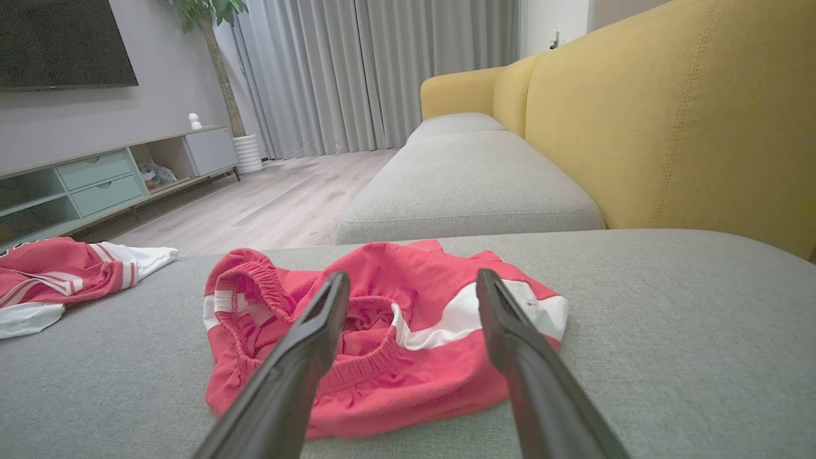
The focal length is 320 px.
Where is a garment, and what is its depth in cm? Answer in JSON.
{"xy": [412, 375], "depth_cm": 19.9}
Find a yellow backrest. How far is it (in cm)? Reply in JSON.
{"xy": [672, 97], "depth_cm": 45.4}
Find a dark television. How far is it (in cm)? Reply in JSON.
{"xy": [64, 53], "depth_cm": 172.7}
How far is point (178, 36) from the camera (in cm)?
262.1
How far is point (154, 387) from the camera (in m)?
0.238
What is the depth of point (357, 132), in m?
3.592
